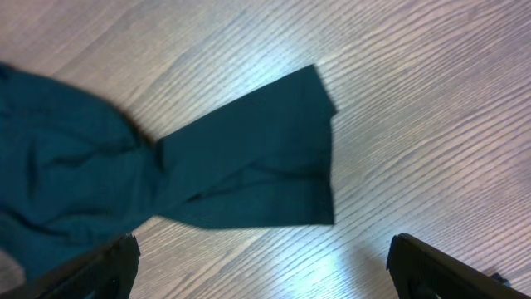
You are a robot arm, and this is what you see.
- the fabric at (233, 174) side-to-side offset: 4 cm to the left
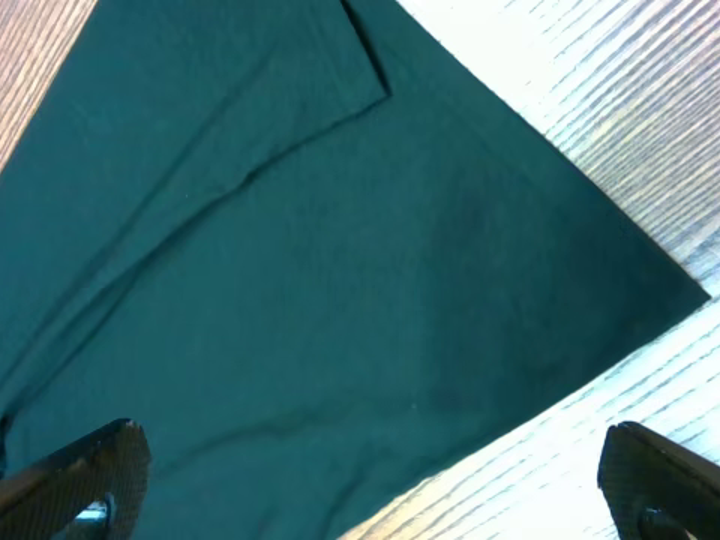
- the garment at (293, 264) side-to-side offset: 5 cm to the left
